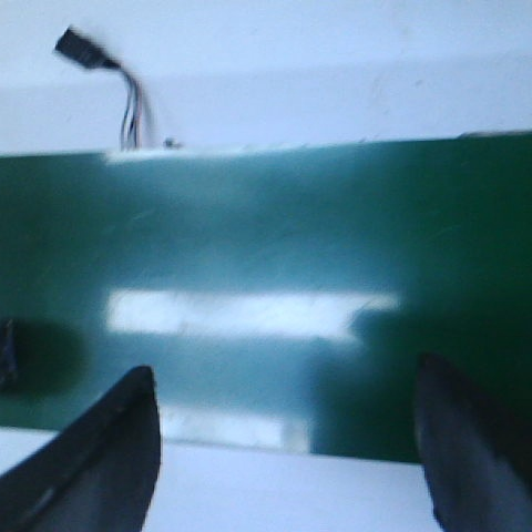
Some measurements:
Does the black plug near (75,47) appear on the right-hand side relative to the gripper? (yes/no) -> No.
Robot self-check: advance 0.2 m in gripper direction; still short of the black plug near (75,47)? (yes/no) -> Yes.
